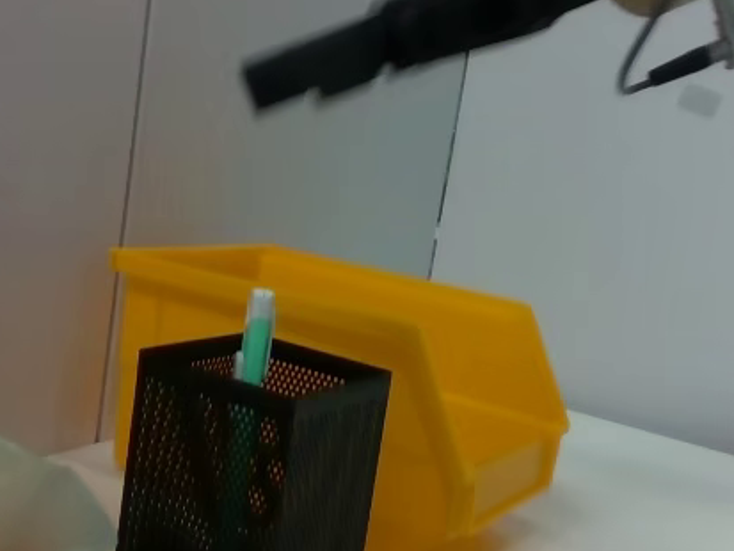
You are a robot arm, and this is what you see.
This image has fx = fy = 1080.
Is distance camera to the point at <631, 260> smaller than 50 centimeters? No.
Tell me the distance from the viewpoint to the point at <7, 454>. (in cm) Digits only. 43.3
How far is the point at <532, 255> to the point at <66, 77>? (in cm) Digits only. 47.9
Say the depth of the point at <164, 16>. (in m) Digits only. 0.605
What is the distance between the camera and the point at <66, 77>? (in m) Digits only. 0.552
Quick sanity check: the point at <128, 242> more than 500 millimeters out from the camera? Yes.
